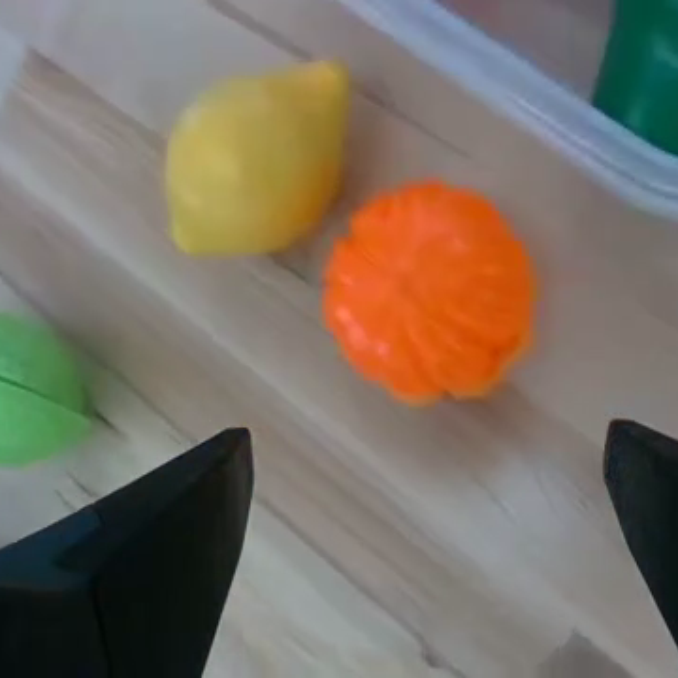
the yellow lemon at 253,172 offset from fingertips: 0.038 m left / 0.044 m up / 0.055 m forward
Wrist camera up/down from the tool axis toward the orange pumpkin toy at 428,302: up
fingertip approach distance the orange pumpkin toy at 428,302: 0.033 m
